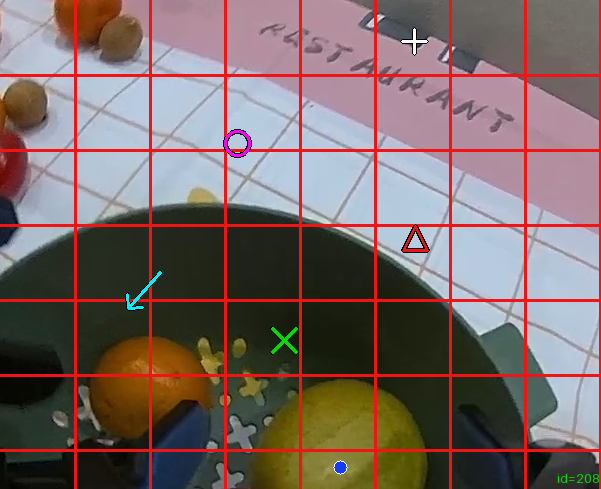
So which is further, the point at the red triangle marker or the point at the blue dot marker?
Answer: the point at the red triangle marker
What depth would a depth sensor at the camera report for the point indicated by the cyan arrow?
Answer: 7.8 in
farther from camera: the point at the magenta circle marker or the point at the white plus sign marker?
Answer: the point at the white plus sign marker
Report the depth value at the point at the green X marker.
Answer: 8.9 in
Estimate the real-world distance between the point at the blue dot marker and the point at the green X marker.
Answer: 2.7 in
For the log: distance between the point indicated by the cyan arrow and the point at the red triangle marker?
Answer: 5.9 in
